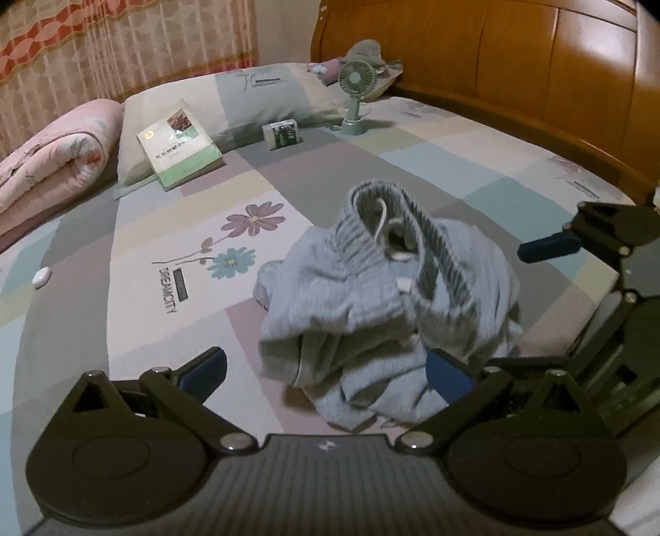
Comparing how far the green-and-white book seen at (180, 146) and the white drawstring seen at (386, 231) are from the camera, the farther is the green-and-white book.
The depth at the spot at (135, 370) is thirty centimetres.
Of the bed seen at (433, 165) and the small box seen at (283, 134), the more distant from the viewpoint is the small box.
The range from the camera to the green fan seen at (357, 97) is seventy-one centimetres.
The distance from the bed seen at (433, 165) to the pillow seen at (264, 99) is fifty-one centimetres.
A string stretched from the green fan seen at (357, 97) to the white drawstring seen at (386, 231) would measure sixty centimetres.
The range from the camera to the pillow seen at (264, 99) is seventy-five centimetres.
The camera's distance to the spot at (201, 36) is greater than its distance to the spot at (423, 417) by one hundred forty-three centimetres.
